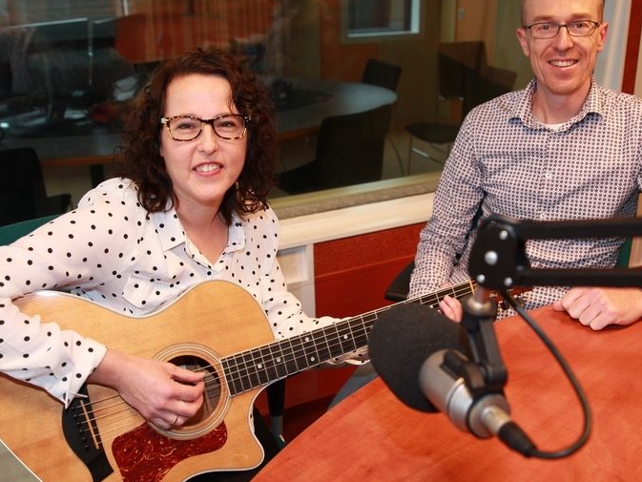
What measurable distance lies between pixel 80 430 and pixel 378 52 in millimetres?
1855

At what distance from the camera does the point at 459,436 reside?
0.99 meters

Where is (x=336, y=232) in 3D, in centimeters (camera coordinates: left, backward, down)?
(-5, -240, -3)

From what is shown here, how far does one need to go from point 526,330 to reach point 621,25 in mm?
1792

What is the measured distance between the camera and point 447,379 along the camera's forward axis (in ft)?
1.80

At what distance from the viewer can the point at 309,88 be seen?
254 centimetres

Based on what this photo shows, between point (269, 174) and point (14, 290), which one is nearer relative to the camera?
point (14, 290)

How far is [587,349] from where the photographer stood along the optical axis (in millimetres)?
1183

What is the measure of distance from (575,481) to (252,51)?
1827 mm

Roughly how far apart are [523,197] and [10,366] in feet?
3.70

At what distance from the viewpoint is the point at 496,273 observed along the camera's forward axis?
0.56 metres

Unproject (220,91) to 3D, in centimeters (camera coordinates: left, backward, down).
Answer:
(18, -135, -27)

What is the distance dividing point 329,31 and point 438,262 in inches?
42.4

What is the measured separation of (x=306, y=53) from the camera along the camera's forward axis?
2.49 m

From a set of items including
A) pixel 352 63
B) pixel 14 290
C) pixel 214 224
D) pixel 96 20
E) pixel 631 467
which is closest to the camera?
pixel 631 467

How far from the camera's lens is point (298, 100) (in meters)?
2.53

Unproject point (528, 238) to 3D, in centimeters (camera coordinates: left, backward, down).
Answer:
(-15, -54, 0)

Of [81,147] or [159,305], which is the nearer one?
[159,305]

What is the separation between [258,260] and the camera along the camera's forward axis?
1550 mm

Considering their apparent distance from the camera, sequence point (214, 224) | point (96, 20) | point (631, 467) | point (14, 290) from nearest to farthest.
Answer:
1. point (631, 467)
2. point (14, 290)
3. point (214, 224)
4. point (96, 20)

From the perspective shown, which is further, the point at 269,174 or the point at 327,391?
the point at 327,391

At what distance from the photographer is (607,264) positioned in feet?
5.50

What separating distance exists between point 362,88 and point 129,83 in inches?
31.8
